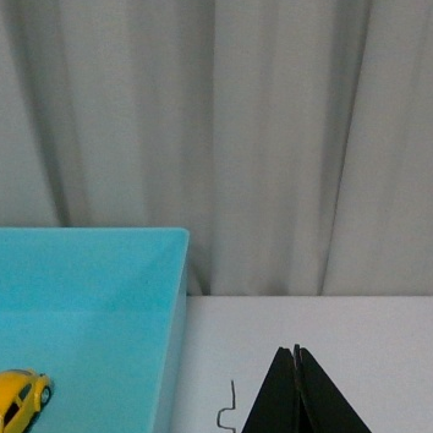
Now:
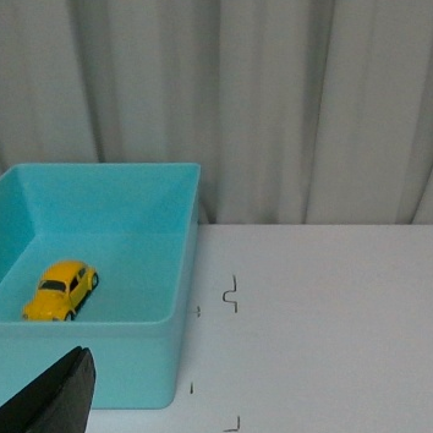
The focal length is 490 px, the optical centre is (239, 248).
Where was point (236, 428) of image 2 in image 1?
out of view
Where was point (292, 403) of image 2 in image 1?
out of view
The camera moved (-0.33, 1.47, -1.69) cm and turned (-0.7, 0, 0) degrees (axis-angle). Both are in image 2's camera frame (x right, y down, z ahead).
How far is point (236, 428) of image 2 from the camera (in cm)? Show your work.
Match in image 1: out of view, so can't triangulate
Estimated depth ≈ 39.2 cm
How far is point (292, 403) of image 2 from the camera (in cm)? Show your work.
Match in image 1: out of view, so can't triangulate
Estimated depth ≈ 41.6 cm
